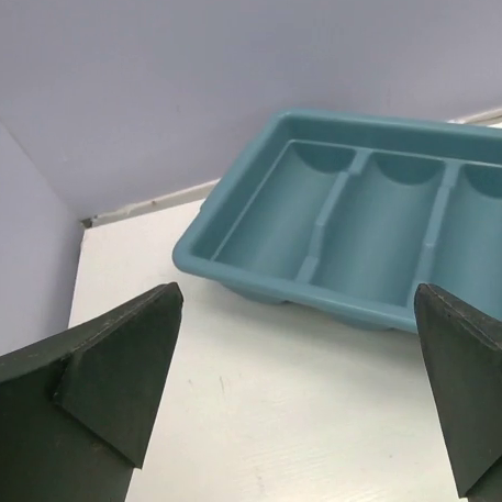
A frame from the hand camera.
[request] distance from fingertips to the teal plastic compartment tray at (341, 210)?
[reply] 36.6 centimetres
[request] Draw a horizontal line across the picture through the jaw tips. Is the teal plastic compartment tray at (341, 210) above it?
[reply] yes
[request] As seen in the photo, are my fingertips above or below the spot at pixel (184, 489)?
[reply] above
